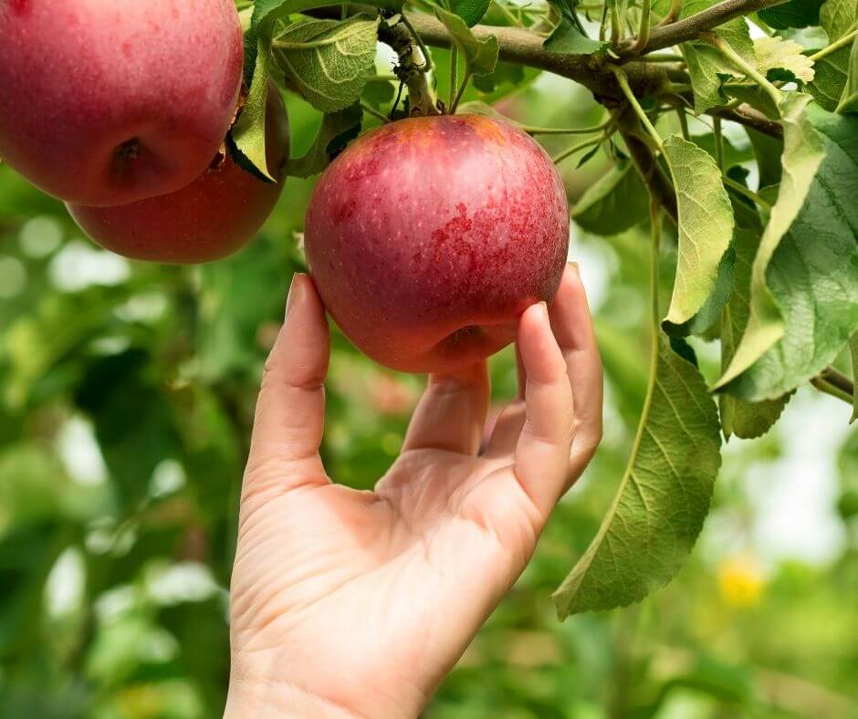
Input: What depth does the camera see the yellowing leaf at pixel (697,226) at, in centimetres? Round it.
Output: about 43 centimetres
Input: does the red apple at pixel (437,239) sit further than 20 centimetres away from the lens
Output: yes
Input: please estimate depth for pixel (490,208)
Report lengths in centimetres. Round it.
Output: about 44 centimetres
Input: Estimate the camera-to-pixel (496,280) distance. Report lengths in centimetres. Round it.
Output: about 45 centimetres
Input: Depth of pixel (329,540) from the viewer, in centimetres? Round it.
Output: about 52 centimetres
